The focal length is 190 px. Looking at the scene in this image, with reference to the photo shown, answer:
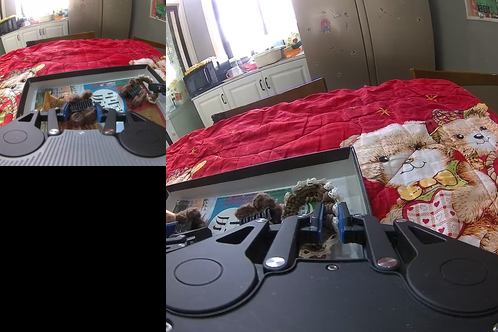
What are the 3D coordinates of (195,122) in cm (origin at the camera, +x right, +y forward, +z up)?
(-158.8, 174.9, 49.6)

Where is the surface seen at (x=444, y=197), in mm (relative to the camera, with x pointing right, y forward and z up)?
(108, 160, -31)

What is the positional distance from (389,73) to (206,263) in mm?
1352

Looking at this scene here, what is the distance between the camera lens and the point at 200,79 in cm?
144.8

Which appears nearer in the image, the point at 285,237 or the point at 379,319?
the point at 379,319

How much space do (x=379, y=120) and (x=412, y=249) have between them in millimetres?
273

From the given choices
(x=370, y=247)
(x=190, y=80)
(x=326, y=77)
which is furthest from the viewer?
(x=190, y=80)

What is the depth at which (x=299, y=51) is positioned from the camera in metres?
1.47

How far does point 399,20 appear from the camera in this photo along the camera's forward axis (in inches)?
35.62

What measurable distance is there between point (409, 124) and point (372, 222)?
0.756ft

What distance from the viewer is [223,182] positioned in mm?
228

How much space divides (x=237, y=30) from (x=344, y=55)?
146.6 cm

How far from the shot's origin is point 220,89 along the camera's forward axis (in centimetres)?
151.7

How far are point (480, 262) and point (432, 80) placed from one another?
0.50 m

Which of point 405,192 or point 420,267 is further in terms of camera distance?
point 405,192

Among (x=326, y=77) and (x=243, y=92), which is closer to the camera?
(x=326, y=77)

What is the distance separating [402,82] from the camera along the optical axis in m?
0.43

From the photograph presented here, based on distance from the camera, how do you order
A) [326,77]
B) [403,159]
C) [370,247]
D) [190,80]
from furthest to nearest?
[190,80], [326,77], [403,159], [370,247]

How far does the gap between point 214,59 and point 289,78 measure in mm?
849

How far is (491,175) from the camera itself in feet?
0.55

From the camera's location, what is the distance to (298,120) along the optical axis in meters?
0.37

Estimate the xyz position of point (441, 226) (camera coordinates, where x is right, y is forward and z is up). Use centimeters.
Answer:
(9.6, 14.2, -5.4)

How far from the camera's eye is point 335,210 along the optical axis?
0.433 feet
